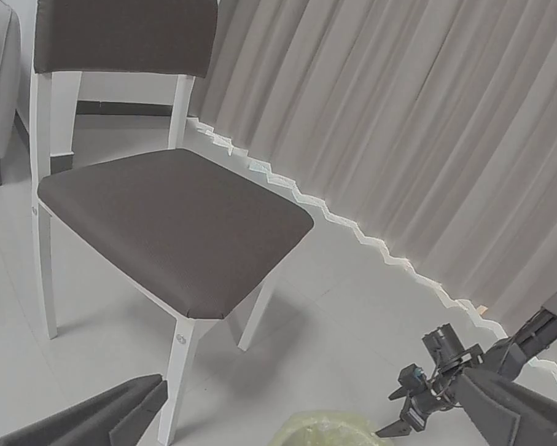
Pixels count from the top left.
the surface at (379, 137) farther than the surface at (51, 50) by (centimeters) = 119.7
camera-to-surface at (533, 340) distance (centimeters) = 34.8
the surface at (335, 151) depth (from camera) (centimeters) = 173.1
